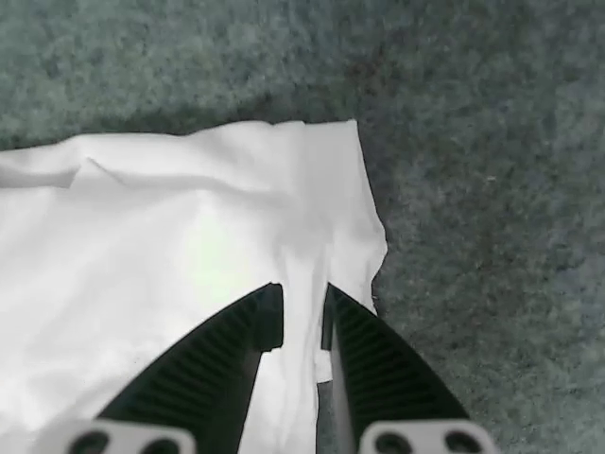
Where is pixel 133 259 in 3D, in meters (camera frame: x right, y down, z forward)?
(-0.060, 0.011, 0.143)

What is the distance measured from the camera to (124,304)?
146mm

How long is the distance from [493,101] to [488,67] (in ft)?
0.04

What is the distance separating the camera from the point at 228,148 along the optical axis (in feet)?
0.47

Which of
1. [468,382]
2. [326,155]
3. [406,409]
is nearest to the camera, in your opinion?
[406,409]

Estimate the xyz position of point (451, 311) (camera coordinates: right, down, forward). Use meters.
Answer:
(0.061, 0.037, 0.186)

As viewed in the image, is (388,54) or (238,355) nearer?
(238,355)

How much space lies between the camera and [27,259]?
6.22 inches

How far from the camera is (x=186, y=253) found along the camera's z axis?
141 mm

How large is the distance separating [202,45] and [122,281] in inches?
3.64

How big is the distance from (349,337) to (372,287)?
0.08 m

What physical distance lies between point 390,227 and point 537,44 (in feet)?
0.28

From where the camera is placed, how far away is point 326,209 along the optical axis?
0.14 m

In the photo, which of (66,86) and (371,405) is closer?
(371,405)

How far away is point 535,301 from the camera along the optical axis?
0.604ft

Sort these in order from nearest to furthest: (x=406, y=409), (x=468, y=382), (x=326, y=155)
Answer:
(x=406, y=409) < (x=326, y=155) < (x=468, y=382)

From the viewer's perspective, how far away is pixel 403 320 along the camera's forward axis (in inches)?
7.38

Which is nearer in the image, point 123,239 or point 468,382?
point 123,239

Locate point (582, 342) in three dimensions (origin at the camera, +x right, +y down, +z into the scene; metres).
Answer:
(0.119, 0.051, 0.188)

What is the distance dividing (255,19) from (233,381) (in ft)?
0.43

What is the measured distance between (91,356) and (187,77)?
112 mm

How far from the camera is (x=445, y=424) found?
0.250ft

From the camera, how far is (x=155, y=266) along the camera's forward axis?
0.14 metres
